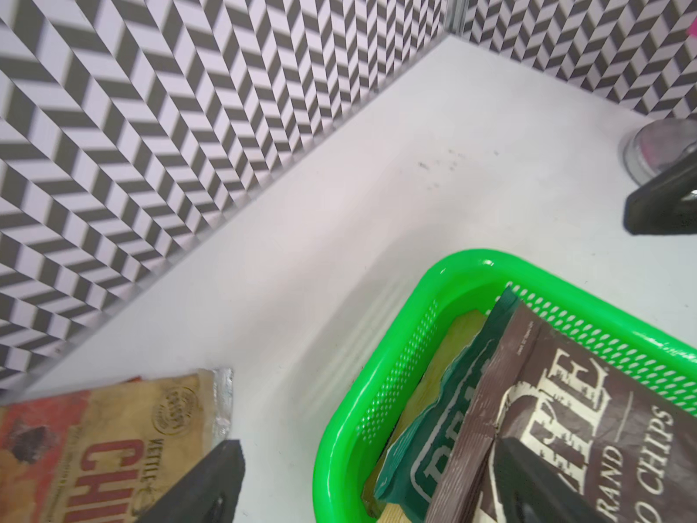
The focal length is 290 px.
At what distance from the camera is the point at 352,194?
447 mm

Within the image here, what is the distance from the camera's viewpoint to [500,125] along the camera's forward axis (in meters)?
0.492

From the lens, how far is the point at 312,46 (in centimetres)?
42.5

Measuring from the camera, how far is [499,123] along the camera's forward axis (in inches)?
19.48

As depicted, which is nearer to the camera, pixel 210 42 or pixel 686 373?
pixel 686 373

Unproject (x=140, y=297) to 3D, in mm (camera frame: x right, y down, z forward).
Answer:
(-279, 47, 394)

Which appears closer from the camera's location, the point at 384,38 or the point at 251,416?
the point at 251,416

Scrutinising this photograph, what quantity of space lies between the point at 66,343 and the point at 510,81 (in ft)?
2.582

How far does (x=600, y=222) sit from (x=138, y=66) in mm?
562

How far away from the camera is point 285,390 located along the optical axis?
32.0cm

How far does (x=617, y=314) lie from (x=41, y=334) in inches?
23.20

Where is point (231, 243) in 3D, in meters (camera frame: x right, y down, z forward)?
(-0.167, -0.022, 0.423)

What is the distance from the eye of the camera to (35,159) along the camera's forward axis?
10.84 inches

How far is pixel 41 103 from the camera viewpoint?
0.859ft

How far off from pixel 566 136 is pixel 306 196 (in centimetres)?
41.9

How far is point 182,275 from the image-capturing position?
1.330 ft

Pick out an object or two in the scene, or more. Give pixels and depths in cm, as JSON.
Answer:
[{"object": "dark green bag", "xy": [446, 407], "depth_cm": 22.3}]

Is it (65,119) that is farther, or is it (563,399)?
(65,119)
